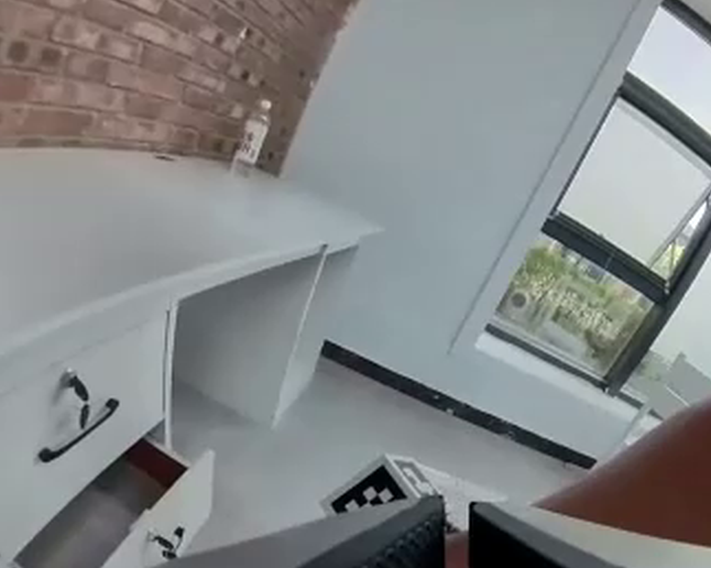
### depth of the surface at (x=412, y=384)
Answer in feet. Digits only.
5.2

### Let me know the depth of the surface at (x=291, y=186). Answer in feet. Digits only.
4.1

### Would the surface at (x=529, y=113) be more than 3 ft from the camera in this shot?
yes

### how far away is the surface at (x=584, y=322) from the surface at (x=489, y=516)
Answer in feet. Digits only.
6.2

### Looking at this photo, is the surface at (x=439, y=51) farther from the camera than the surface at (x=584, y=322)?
no

